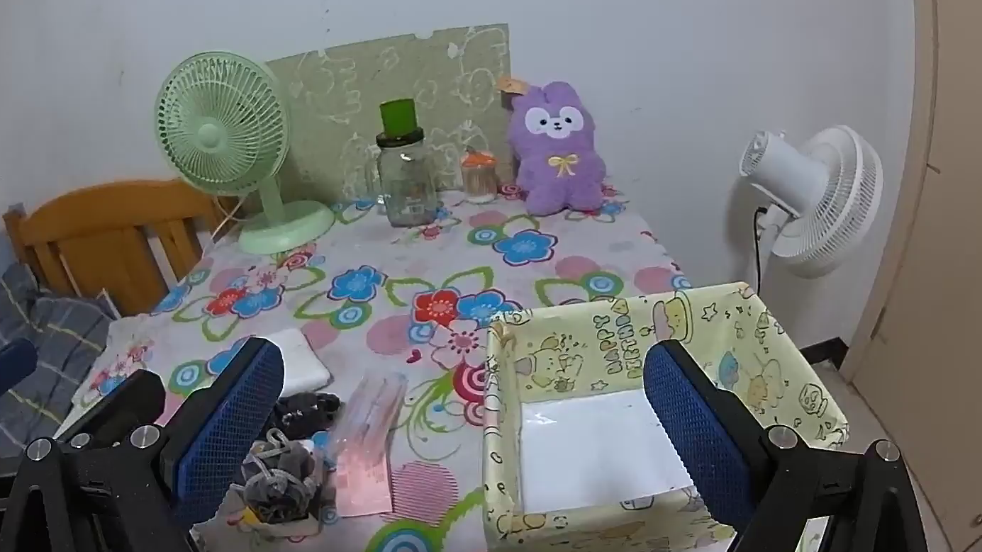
width (the purple plush bunny) (centimetres) = 12.1
the green desk fan distance to camera (centimetres) = 51.0
deeper object, the green lid vs the wooden bed headboard = wooden bed headboard
the purple plush bunny distance to camera (centimetres) = 63.0
dist the green lid at column 400, row 121 to the yellow patterned box at column 566, row 351 (centimetres) = 43.4
